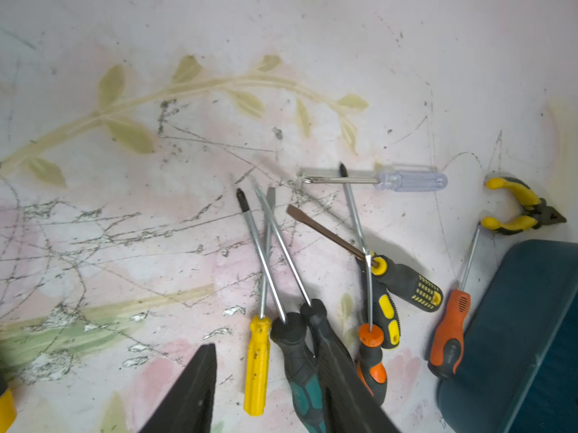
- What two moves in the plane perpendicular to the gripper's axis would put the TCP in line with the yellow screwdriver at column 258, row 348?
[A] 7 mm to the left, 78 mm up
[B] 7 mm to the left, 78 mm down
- [B] 7 mm to the left, 78 mm down
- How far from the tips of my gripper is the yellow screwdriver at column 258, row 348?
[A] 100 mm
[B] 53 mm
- [A] 100 mm
